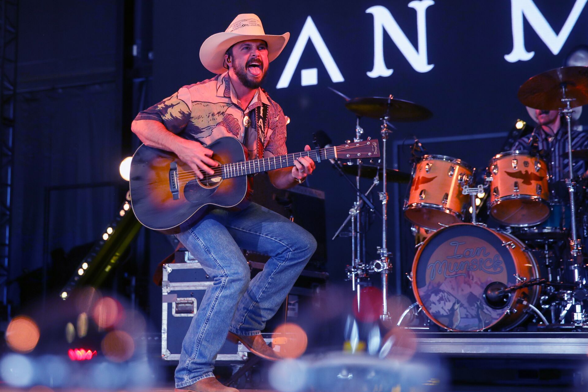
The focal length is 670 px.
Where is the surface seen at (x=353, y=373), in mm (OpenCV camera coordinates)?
(358, 1071, 4022)

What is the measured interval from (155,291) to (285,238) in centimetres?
475

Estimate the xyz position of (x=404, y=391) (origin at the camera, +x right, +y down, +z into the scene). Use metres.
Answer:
(0.60, 1.06, 3.60)

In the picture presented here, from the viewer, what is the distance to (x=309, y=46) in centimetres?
730

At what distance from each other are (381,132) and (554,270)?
71.1 inches

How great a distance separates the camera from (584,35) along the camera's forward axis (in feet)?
20.4

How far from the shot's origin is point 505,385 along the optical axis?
15.7 feet

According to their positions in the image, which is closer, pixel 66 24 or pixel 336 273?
pixel 336 273

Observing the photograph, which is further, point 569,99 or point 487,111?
point 487,111

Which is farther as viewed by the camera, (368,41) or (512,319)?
(368,41)

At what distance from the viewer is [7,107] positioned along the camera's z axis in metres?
8.39

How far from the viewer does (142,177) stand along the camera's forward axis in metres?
3.55

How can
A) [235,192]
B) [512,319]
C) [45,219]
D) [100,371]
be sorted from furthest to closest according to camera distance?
[45,219] > [100,371] > [512,319] > [235,192]

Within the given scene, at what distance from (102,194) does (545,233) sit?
558 cm

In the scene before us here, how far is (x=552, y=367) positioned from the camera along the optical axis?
4589 millimetres

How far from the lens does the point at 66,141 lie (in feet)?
29.0

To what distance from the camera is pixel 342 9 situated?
723 cm

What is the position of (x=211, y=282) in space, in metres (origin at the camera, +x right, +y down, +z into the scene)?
(-0.60, 0.63, 4.85)

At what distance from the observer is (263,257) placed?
5.02m

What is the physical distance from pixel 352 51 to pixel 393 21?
53cm

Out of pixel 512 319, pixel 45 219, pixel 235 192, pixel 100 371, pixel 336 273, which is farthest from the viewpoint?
pixel 45 219

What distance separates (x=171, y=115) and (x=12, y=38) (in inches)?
222

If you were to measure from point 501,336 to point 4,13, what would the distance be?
6.92 m
